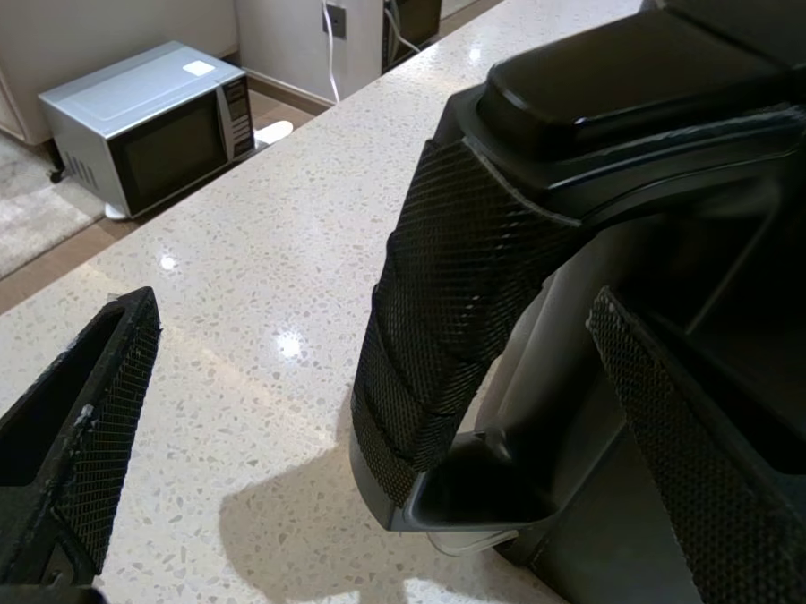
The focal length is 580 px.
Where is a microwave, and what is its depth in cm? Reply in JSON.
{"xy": [149, 119], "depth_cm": 144.5}
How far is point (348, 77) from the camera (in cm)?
174.4
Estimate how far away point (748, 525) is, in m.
0.075
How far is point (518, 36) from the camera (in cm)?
50.7
